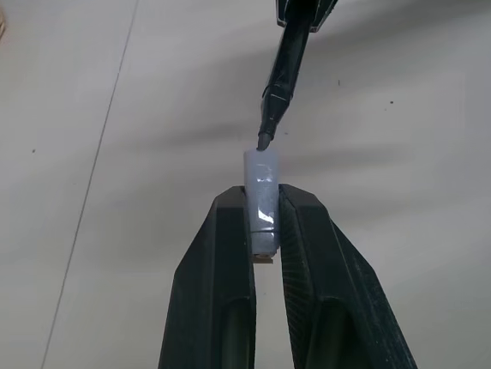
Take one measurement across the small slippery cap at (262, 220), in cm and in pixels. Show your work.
True size ≈ 3.1 cm
Opposite edges: (259, 151), (265, 259)
Size in the image = √((265 - 259)² + (259 - 151)²) = 108 px
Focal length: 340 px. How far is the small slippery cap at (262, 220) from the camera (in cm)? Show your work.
Distance from the camera = focal length · true size / size in the image = 340 · 3.1 / 108 = 9.8 cm
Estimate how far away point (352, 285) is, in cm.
6.3
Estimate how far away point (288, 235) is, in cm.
8.0
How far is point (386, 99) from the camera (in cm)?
23.7
